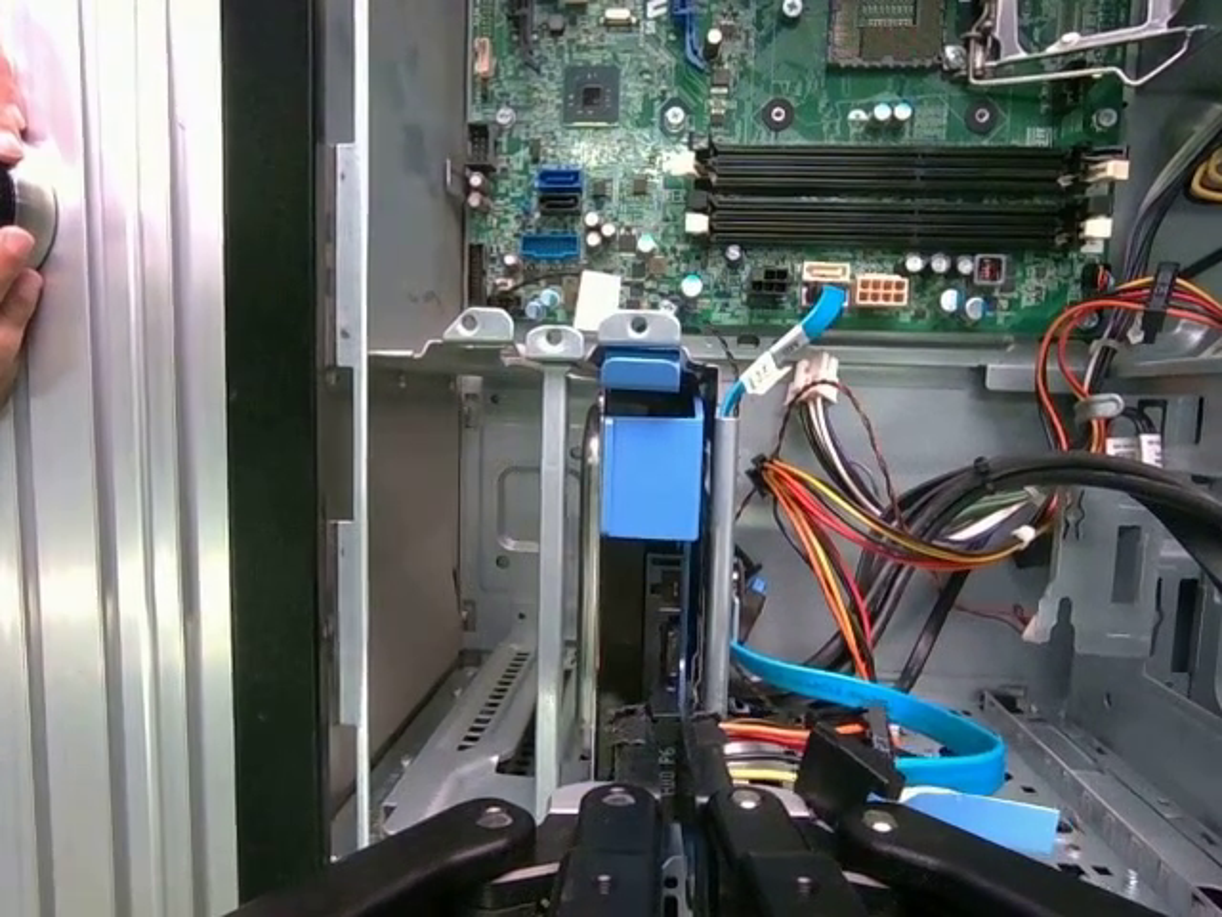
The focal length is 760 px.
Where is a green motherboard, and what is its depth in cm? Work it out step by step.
Position in the image: (596, 94)
Edge pixels: (470, 161), (1063, 168)
Size in the image = √((1063 - 470)² + (168 - 161)²) = 593 px
True size ≈ 22.3 cm
Distance from the camera = focal length · true size / size in the image = 760 · 22.3 / 593 = 28.6 cm
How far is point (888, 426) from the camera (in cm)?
30.5
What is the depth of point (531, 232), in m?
0.300
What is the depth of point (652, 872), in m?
0.089
